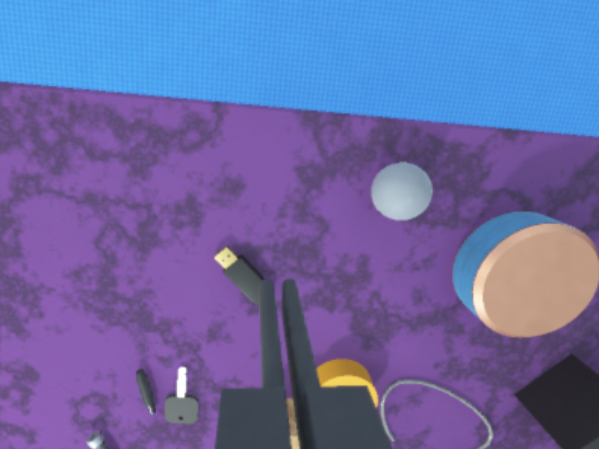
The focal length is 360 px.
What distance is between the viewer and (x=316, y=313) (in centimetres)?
28.6

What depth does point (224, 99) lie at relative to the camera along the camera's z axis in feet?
3.265

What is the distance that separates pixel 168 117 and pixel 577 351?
0.369 m

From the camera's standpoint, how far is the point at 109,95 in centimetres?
21.7

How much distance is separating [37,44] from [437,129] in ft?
3.587

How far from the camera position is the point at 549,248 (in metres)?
0.248

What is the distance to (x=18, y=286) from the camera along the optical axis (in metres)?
0.250

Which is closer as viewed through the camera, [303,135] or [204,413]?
[303,135]

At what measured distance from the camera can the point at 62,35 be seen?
2.927 ft

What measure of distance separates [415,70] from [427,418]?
945mm

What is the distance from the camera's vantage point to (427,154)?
255 millimetres

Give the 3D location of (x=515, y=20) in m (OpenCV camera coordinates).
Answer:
(0.574, -0.550, 1.027)

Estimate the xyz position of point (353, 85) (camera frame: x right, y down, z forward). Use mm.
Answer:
(146, -390, 1028)

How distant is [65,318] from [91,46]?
36.45 inches

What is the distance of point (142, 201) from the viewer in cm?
24.1
